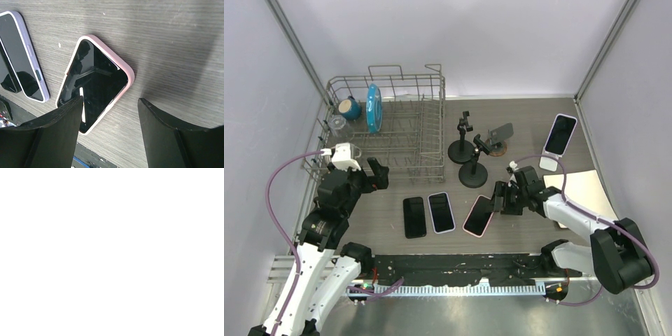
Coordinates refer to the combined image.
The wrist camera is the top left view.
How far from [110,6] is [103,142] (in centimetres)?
19.4

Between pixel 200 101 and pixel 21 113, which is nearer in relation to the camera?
pixel 200 101

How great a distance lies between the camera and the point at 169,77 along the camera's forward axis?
12.6 centimetres

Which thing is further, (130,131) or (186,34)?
(130,131)

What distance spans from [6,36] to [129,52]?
214mm

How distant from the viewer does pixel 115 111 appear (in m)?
0.181

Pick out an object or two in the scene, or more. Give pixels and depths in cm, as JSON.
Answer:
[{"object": "pink-cased phone", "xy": [95, 84], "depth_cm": 16.5}]

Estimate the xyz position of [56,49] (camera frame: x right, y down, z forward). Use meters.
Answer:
(-0.077, -0.047, 0.189)

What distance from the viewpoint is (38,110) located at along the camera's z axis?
0.989ft

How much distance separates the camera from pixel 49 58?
0.204m

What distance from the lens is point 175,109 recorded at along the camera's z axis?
13.6cm

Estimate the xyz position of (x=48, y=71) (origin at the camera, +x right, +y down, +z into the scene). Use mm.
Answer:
(-104, -19, 221)

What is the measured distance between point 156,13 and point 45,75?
19.5 cm

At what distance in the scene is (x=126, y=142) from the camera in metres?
0.194

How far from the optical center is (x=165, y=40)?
11.5cm

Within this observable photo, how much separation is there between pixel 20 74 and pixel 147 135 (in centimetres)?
24.9

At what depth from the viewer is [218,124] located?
0.121 meters

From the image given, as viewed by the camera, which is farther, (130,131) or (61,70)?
(61,70)
